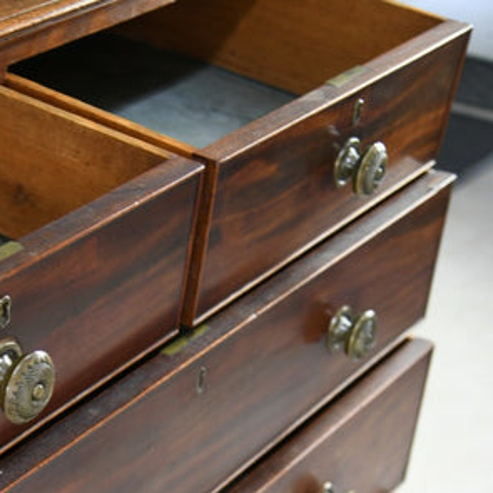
Which is farther out, the brass hardware located at column 15, row 380 or the drawer front located at column 304, row 161? Format: JSON
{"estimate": "drawer front"}
